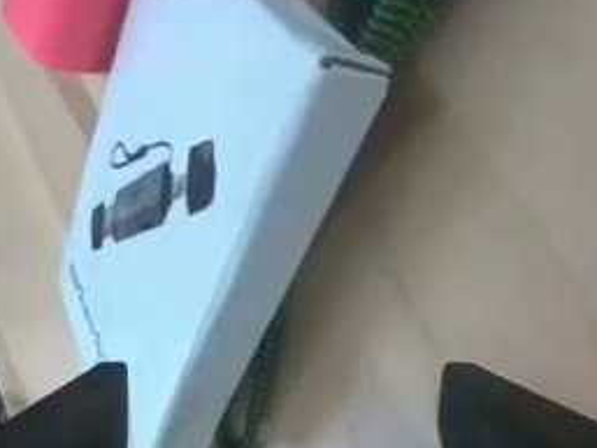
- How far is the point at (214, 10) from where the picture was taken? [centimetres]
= 14.5
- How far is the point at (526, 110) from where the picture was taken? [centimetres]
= 13.4
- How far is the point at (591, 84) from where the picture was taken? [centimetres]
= 12.6
